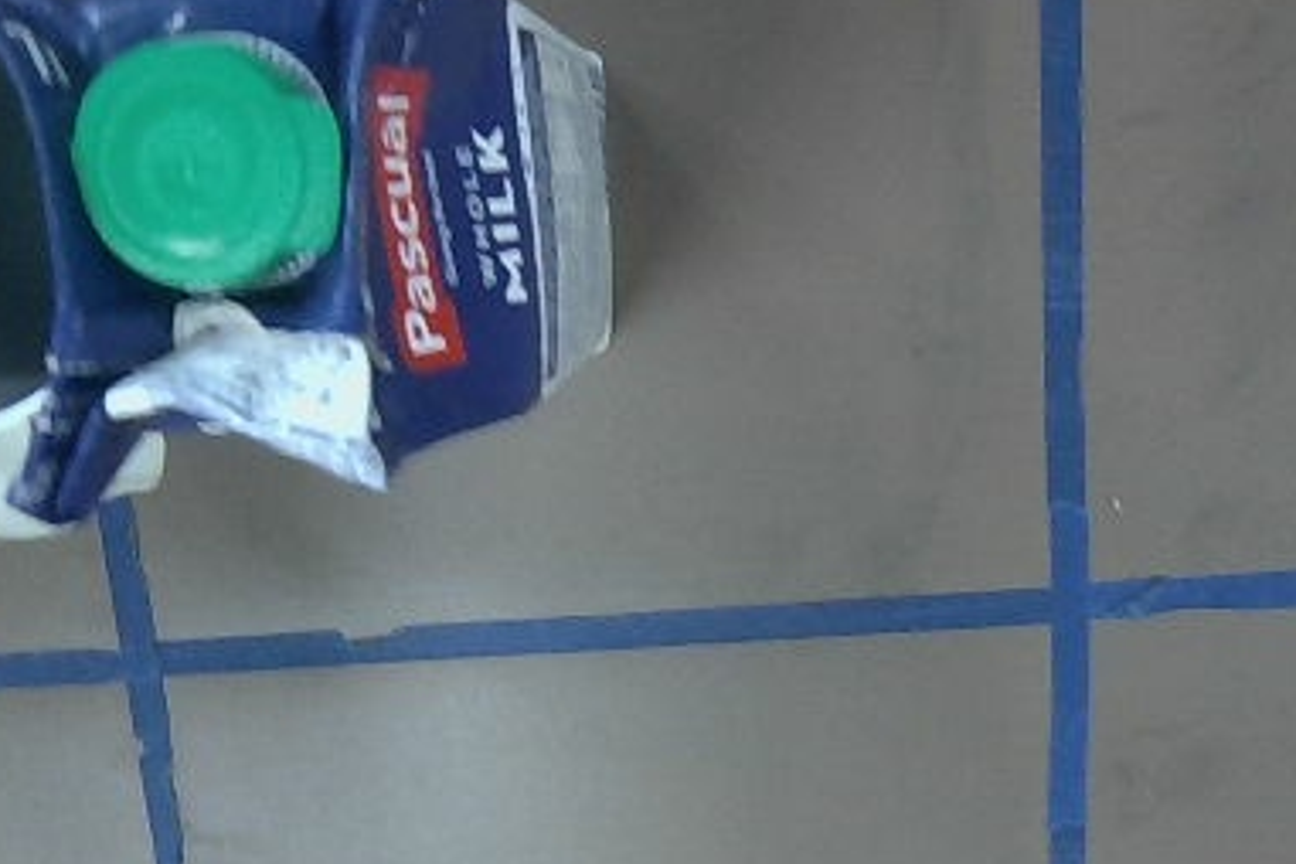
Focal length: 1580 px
Would a ruler show the green cap as wider than 0.06m? Yes or no? No.
How far does the green cap lie from the point of view of this shot in m? No need to be exact. 0.20m.
